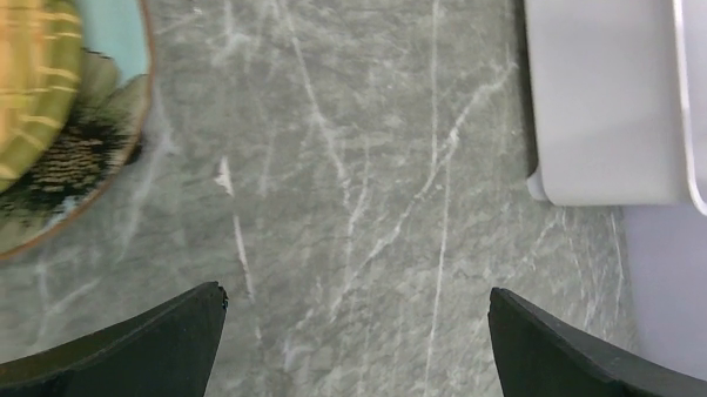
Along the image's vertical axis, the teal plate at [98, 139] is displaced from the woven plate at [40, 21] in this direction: down.
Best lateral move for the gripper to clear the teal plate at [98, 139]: right.
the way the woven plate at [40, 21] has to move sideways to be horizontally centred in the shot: right.
